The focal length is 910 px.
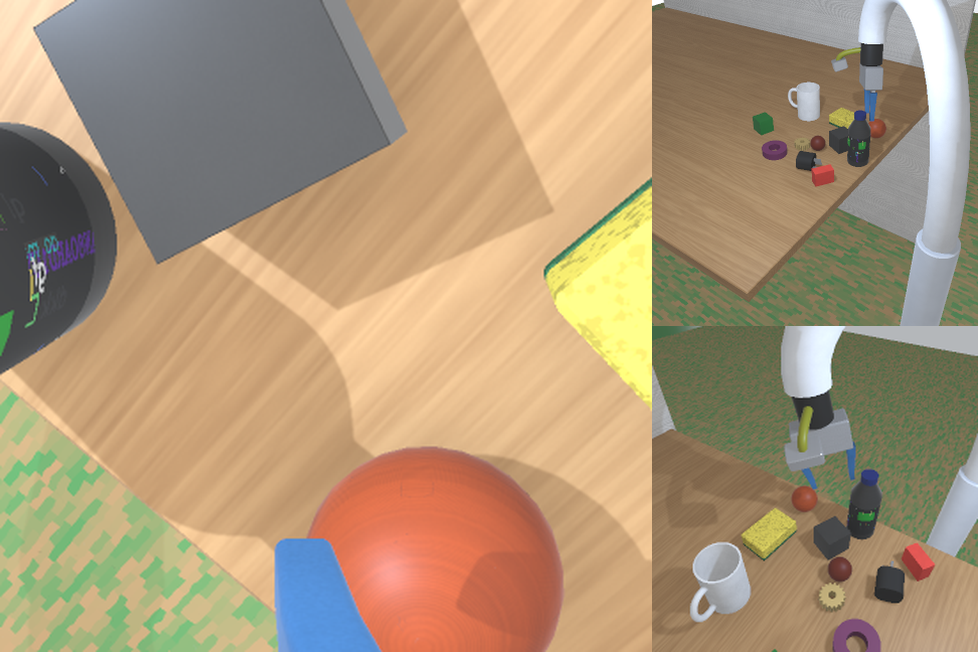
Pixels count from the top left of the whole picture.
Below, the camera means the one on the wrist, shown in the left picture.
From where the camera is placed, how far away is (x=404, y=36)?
20.4 cm

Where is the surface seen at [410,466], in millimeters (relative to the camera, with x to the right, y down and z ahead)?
(18, 30, 194)

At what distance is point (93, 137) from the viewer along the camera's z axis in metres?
0.169

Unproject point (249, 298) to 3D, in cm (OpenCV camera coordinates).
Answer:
(-1.9, -0.7, 22.4)

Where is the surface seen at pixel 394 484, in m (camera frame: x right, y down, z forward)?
(0.014, 0.033, 0.190)

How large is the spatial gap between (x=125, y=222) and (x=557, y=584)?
13.0 centimetres

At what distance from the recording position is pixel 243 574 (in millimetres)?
244

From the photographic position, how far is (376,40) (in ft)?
0.674

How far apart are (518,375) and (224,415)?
2.90 inches

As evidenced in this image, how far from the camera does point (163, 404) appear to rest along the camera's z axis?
235 millimetres

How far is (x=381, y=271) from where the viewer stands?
0.716 ft

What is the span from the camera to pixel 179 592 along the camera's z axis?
131.8 centimetres

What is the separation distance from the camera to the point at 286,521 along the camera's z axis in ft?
0.782

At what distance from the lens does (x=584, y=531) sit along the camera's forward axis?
0.227 meters

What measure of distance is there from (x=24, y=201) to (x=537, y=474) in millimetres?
136
